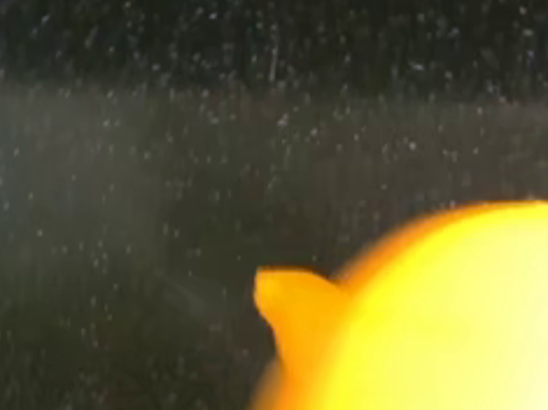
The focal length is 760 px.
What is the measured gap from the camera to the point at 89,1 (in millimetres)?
263

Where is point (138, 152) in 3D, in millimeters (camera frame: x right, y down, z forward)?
(-39, -15, 239)

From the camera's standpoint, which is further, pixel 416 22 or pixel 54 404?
pixel 416 22

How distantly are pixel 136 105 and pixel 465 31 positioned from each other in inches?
4.13

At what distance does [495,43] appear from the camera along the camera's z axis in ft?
0.764

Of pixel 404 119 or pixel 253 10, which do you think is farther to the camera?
pixel 253 10

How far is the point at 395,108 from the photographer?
230 mm

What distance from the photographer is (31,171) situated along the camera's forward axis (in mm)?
243

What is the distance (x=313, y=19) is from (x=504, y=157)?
0.077 meters

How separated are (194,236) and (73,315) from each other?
40 mm

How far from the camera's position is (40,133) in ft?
0.811

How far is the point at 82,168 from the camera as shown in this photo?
0.240 m

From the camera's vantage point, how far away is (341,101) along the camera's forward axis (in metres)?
0.234

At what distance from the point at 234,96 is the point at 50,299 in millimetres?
80

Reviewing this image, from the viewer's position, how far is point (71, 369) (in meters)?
0.216

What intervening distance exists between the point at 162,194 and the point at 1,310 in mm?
55

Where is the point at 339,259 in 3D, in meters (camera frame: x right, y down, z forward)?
(0.019, 0.016, 0.214)

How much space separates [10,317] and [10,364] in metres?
0.013

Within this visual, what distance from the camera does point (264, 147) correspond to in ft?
0.761

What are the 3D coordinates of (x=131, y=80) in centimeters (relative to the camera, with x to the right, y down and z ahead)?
(-4.2, -3.8, 24.9)
